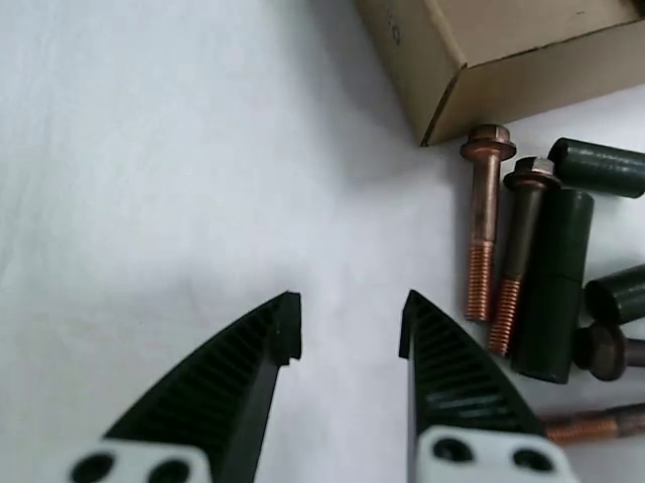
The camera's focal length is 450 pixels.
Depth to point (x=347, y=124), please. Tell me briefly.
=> About 0.197 m.
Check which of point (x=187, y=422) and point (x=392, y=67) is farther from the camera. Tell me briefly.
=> Point (x=392, y=67) is farther.
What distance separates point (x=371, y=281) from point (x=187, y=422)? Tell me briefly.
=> roughly 0.104 m
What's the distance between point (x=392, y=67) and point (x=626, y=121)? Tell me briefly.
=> Around 0.105 m, point to point.
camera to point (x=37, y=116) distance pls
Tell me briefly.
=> Looks like 0.198 m.
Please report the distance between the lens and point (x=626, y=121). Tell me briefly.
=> Looks like 0.199 m.
